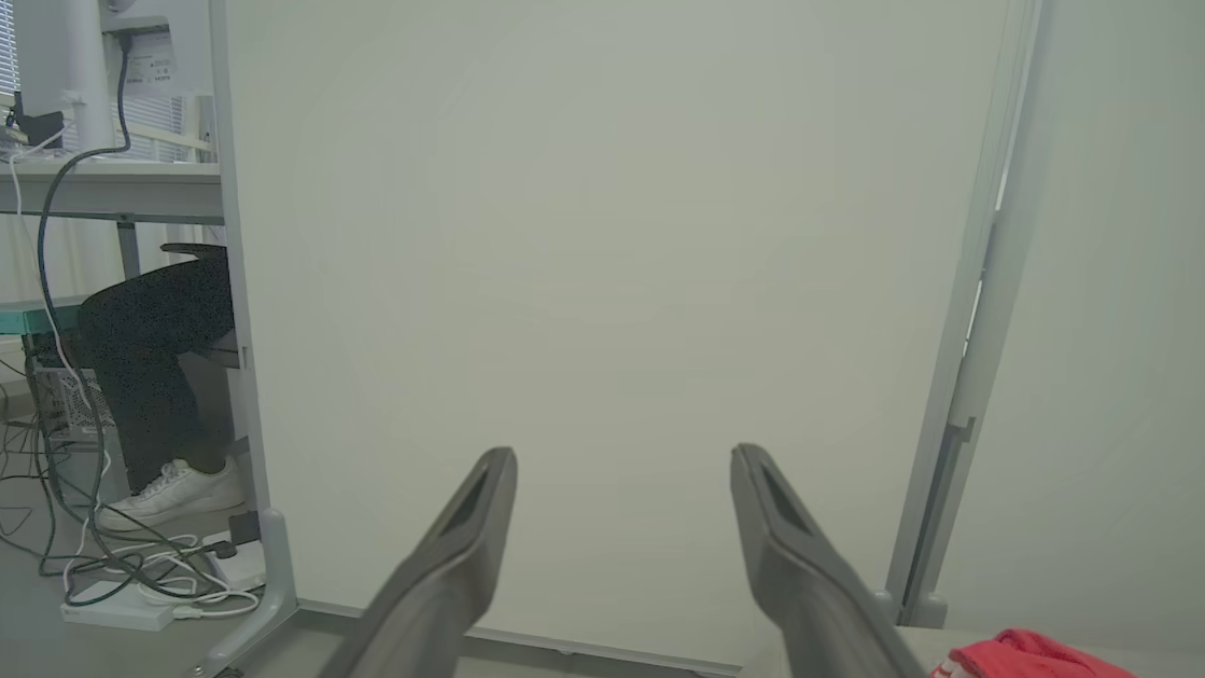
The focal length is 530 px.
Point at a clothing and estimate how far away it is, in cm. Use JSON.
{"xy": [155, 316], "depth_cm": 112.3}
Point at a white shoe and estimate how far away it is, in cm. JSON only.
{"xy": [188, 492], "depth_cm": 124.6}
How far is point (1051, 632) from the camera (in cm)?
69.8
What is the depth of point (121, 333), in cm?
106.9
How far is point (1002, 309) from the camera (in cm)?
62.5
